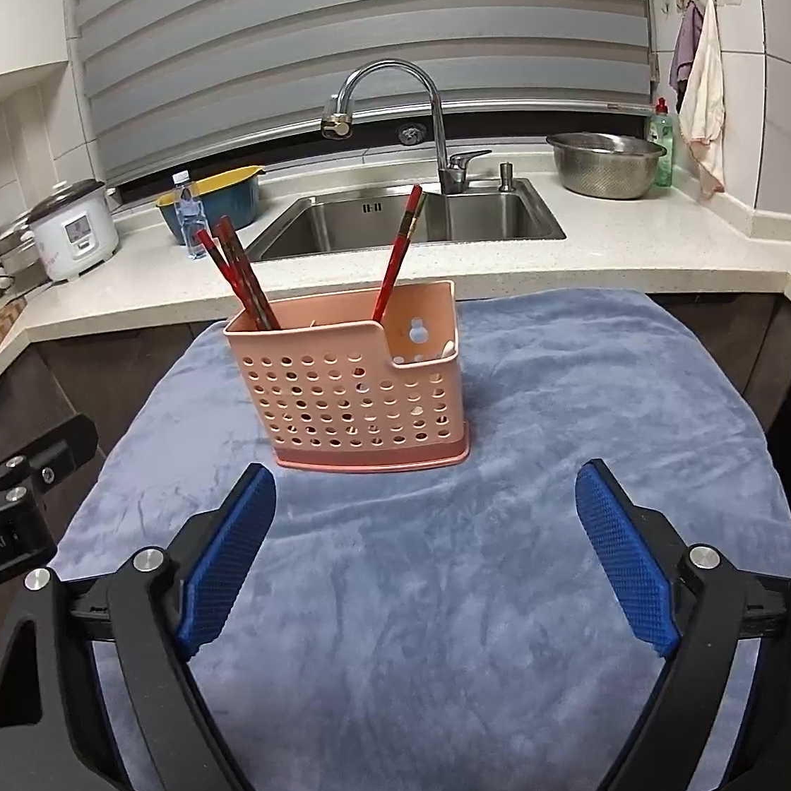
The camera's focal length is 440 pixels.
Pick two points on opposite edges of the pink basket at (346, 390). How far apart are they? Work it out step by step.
True size: about 15.9 cm
Edges: (337, 292), (355, 472)
Apparent size = sqrt((355 - 337)^2 + (472 - 292)^2) = 181 px
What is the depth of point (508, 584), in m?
0.272
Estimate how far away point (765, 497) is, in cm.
27.0
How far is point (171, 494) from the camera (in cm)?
36.9
